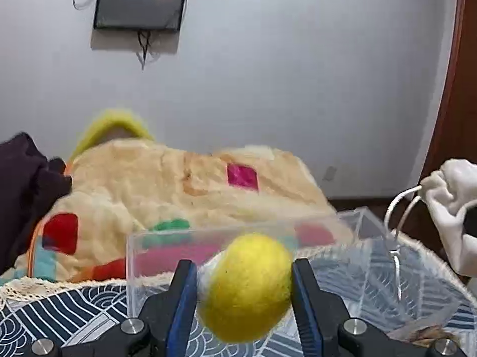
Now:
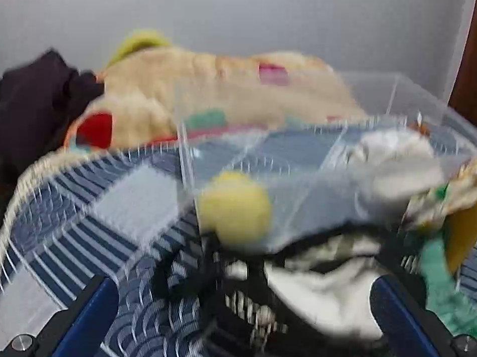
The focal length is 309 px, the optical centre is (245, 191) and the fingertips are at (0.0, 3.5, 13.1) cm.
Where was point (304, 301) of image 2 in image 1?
out of view
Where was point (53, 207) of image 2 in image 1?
[17, 340]
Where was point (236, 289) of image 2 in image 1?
out of view
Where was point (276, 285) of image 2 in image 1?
out of view
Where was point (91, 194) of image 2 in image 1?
[52, 331]
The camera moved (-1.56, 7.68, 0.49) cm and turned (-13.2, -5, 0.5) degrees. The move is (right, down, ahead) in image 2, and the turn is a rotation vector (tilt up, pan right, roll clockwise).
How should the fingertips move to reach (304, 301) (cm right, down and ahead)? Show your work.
In image 1: out of view, so can't triangulate
Estimated depth ≈ 13.7 cm
Right of the camera ≈ 2.8 cm
Down from the camera ≈ 5.2 cm
From the fingertips = (right, down, depth) - fingertips = (2.8, 5.2, 13.7) - (0.0, 3.5, 13.1) = (2.8, 1.7, 0.6) cm
Is that point where the fingertips would close? maybe
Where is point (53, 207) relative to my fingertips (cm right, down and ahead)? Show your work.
In image 1: (17, 340)
Lens distortion: too large to triangulate
Estimated depth ≈ 24.3 cm
Right of the camera ≈ -17.6 cm
Down from the camera ≈ 1.4 cm
From the fingertips = (right, down, depth) - fingertips = (-17.6, 1.4, 24.3) - (0.0, 3.5, 13.1) = (-17.6, -2.1, 11.2) cm
Is that point where the fingertips would close? no
